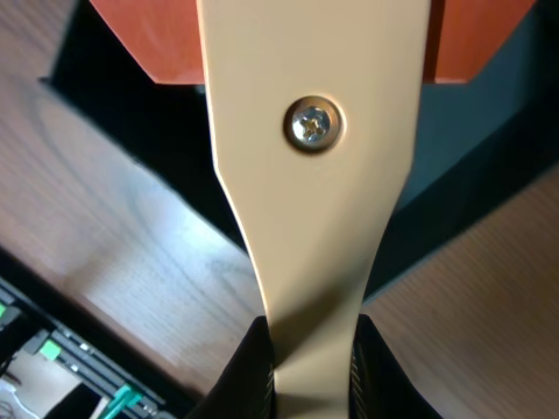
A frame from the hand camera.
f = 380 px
(1) Guess how far the surface at (176, 393) is from the lens.
Solution: 40.1 cm
(2) How far is the surface at (42, 21) from where the picture was taken?
Solution: 26.2 cm
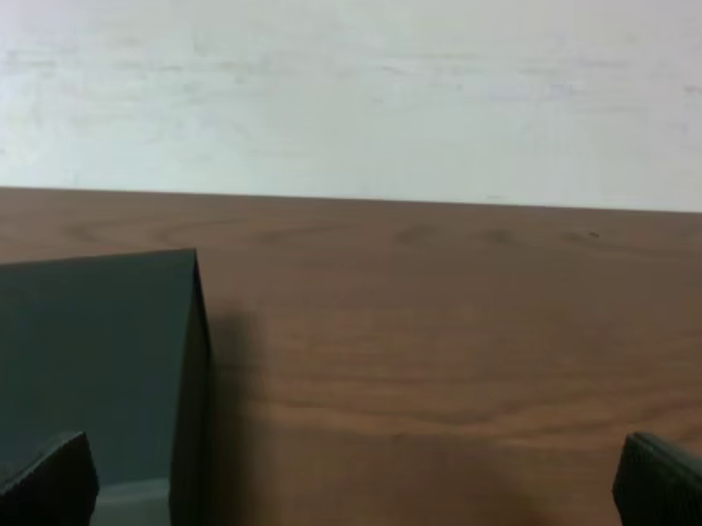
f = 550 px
(3) Guess how far the surface at (419, 117) is from the lens.
Solution: 56.5 cm
(4) How far is the surface at (505, 257) from where the picture was taken?
Solution: 50.5 cm
